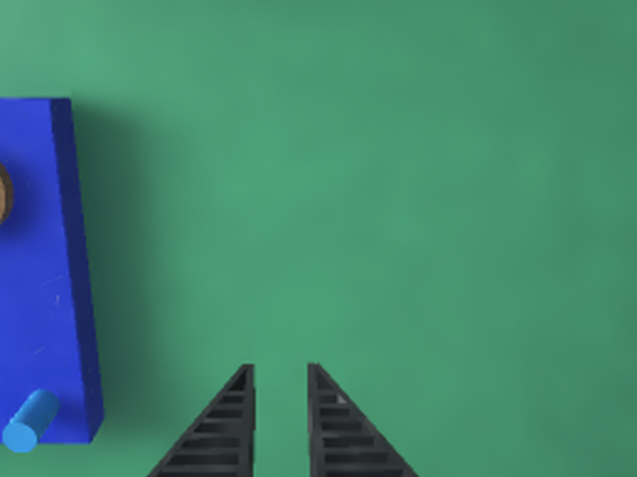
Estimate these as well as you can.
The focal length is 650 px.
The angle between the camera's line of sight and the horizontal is 76°.
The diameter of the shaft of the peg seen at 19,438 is 11 mm.
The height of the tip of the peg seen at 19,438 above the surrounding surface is 22 mm.
